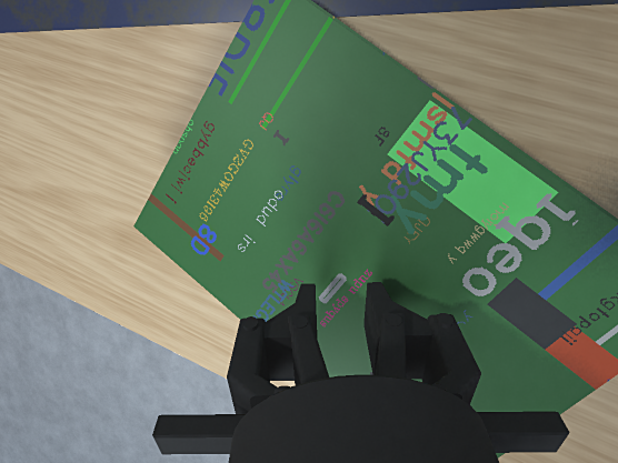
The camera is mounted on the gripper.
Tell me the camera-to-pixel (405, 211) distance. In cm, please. Pixel (405, 211) sits about 13.4 centimeters away.
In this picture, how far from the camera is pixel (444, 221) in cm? Roughly 13.1 centimeters from the viewpoint.
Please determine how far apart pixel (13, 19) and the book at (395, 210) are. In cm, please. Looks like 22.1 centimeters.
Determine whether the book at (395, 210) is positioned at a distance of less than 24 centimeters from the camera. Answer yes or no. Yes
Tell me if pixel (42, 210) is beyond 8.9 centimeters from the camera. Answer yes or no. Yes
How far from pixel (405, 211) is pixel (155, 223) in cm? Approximately 10.7 centimeters.
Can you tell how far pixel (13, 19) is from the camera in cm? Somewhere near 19.1 centimeters.
